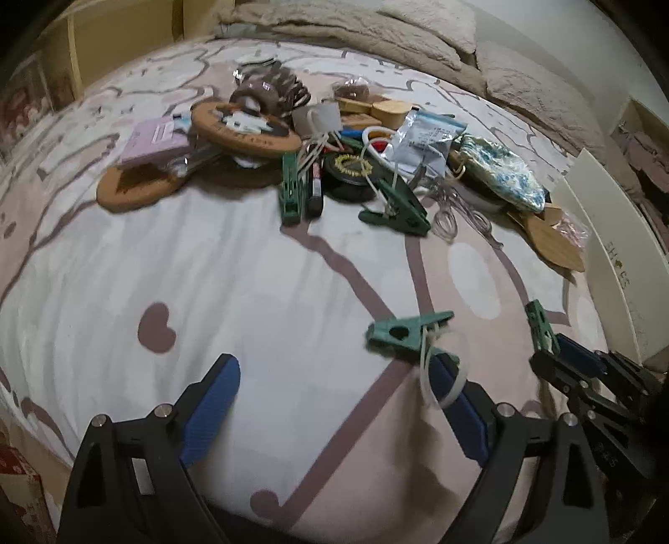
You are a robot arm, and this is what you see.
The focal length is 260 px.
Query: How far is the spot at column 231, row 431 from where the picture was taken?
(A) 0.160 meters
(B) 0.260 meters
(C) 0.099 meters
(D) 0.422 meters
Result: C
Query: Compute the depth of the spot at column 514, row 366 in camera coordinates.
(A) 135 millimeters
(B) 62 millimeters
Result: A
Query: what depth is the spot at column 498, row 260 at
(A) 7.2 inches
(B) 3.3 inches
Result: A
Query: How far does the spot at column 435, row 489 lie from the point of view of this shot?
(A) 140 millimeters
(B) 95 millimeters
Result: B
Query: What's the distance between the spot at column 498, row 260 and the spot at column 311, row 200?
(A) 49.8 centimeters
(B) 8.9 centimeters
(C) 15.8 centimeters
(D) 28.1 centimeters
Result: C
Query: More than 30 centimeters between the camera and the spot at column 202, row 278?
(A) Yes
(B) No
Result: B
